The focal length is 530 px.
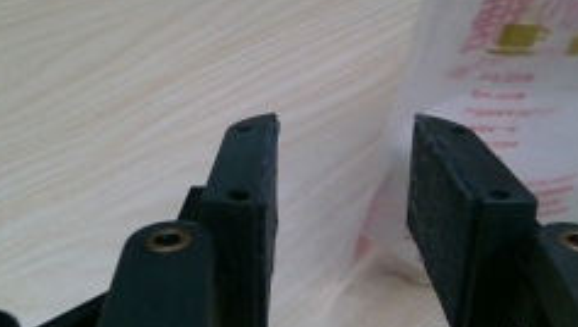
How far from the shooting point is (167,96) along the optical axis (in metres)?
0.275

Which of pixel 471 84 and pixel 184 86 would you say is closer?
pixel 471 84

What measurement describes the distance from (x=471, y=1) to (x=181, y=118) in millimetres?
170

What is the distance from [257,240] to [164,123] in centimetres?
19.1

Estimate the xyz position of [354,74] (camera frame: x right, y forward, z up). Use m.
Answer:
(0.038, 0.305, 0.052)

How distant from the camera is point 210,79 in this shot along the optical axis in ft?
0.943

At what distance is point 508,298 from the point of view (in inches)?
3.24

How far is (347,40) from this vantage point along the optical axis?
32.6cm

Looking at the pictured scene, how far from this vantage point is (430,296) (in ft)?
0.719

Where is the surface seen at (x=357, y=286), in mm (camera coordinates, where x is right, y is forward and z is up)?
(28, 218, -51)

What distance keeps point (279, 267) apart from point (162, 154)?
7.8 centimetres

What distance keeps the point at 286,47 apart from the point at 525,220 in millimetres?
252

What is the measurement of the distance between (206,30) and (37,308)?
181mm

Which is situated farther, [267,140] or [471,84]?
[471,84]

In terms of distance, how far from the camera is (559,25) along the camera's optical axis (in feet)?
0.454

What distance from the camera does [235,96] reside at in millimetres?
281

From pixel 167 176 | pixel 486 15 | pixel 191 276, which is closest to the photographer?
pixel 191 276

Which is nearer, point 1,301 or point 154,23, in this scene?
point 1,301

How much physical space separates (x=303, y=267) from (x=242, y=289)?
0.461 feet

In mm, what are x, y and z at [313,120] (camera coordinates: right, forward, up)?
(13, 277, 22)

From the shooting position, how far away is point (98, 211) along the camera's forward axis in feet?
0.743

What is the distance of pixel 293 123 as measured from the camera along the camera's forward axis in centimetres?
27.4

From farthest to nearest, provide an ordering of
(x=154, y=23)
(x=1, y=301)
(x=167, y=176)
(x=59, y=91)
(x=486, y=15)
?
(x=154, y=23) > (x=59, y=91) > (x=167, y=176) > (x=1, y=301) > (x=486, y=15)
